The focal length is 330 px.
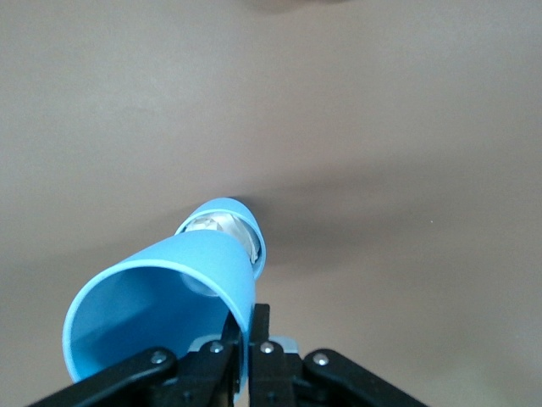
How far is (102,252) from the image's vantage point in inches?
14.54

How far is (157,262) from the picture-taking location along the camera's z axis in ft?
0.426

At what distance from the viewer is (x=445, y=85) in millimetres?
360

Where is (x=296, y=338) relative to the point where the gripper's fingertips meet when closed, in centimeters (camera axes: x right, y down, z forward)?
(4.1, 11.1, 25.3)

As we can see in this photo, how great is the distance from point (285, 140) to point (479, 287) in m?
0.318

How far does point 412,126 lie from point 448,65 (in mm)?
74

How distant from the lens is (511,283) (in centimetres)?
42.6

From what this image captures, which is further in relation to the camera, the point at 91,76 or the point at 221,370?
the point at 91,76

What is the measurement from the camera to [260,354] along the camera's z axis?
113 millimetres

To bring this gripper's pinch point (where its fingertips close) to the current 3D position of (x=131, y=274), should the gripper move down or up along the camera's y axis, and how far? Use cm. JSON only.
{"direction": "up", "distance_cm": 2.4}

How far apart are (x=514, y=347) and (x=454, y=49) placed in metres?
0.403

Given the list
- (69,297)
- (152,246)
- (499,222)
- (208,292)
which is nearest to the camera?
(152,246)

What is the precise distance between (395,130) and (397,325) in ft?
0.816

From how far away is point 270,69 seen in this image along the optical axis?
1.118ft

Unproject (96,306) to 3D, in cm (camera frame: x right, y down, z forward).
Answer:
(-7.7, 4.4, 14.1)

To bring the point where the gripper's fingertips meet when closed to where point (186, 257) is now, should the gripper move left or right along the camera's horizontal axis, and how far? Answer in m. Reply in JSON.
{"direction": "left", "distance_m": 0.026}

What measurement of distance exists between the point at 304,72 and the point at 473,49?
18.8 cm

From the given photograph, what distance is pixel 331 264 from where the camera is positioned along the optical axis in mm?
397

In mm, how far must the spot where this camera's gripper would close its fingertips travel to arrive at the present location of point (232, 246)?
42

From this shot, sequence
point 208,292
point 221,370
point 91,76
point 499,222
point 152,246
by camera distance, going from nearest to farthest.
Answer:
point 221,370
point 152,246
point 208,292
point 91,76
point 499,222

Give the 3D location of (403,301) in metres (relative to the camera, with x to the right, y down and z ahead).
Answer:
(0.167, 0.124, 0.418)

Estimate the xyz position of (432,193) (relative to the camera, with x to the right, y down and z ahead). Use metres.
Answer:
(0.189, -0.013, 0.388)

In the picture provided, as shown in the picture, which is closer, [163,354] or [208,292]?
[163,354]

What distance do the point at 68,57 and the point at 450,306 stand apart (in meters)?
0.527

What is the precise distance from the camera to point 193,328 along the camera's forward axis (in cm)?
20.2

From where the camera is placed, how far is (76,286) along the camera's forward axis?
376mm
